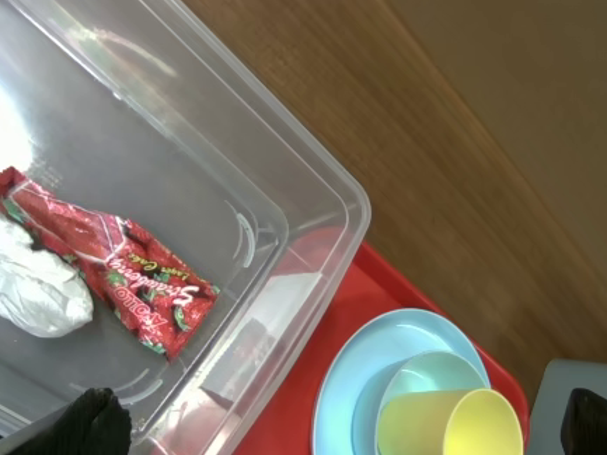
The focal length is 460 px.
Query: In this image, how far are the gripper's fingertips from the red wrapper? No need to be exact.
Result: 22 centimeters
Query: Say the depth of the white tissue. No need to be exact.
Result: 22 centimeters
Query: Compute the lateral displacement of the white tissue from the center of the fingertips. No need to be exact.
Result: 16 centimeters left
